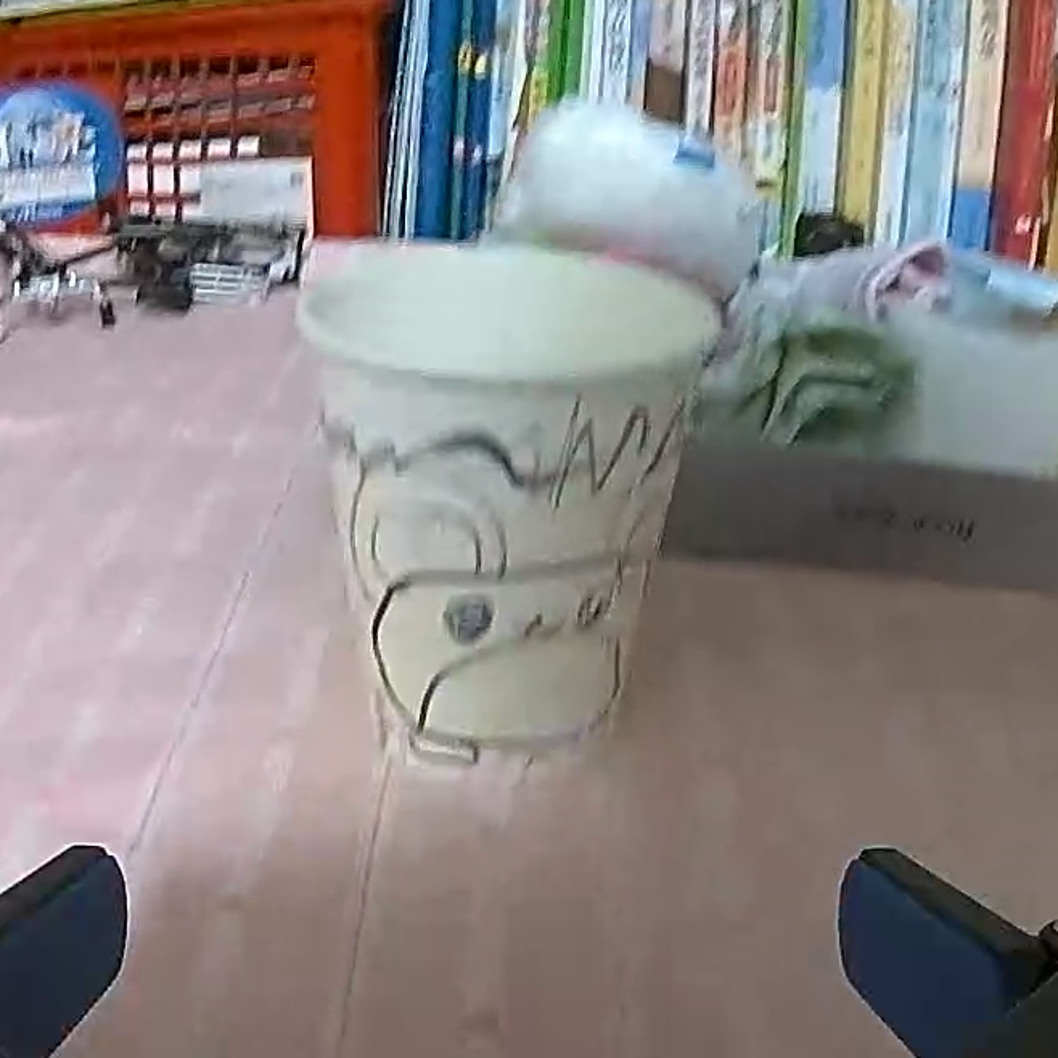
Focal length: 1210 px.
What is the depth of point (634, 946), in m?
0.19
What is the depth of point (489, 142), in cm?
59.0
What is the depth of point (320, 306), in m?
0.21
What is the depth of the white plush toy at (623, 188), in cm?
35.6
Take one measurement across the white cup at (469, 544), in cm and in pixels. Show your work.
True span ≈ 10.3 cm
Opposite edges: (433, 753), (521, 247)
Span in the image = √((521 - 433)² + (753 - 247)²) = 514 px
